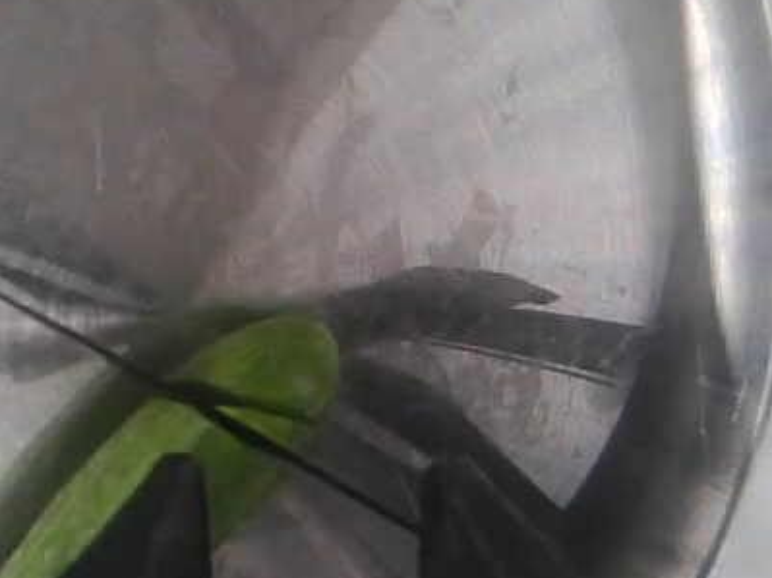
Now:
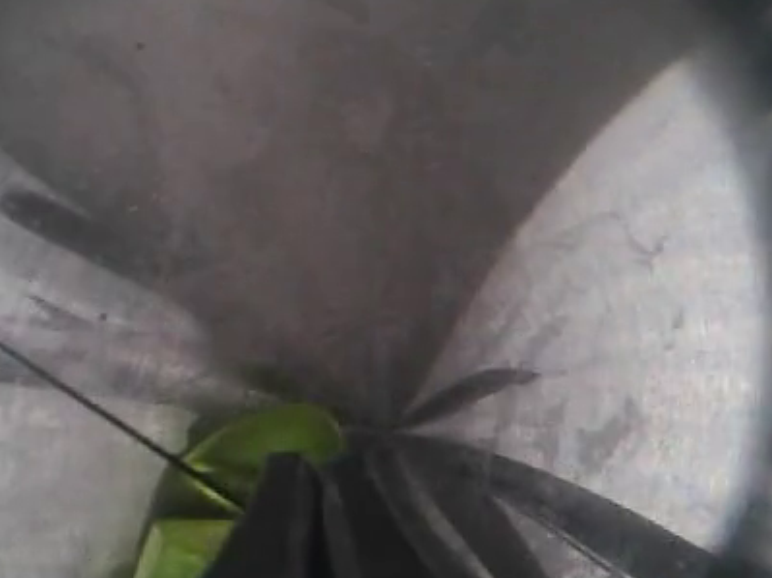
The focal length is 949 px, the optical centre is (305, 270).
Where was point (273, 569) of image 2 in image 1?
on the gripper
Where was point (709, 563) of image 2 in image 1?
[637, 348]
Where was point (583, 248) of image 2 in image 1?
[359, 27]
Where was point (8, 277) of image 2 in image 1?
out of view
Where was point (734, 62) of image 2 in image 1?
out of view
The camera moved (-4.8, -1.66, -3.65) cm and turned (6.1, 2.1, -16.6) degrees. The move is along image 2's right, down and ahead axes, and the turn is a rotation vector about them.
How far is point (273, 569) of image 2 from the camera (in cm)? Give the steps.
Same point in image 1: it moves with the camera, so can't triangulate
Estimated depth ~ 8.7 cm
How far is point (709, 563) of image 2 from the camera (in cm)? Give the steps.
Same point in image 1: (637, 348)
Lens distortion: small
Corrected for the turn = (637, 348) rotated by (-6.1, -2.1, 16.6) degrees = (554, 536)
Parallax in x = 554 - 709 = -155 px
Pixels from centre = 554 - 305 = 249 px
Depth = (focal length * move right - pixels from centre * move ahead) / parallax = (949 * (-4.8) - 249 * (-3.65)) / (-155) = (-4555.2 - (-908.85)) / (-155) = -3646.35 / (-155) = 23.5 cm
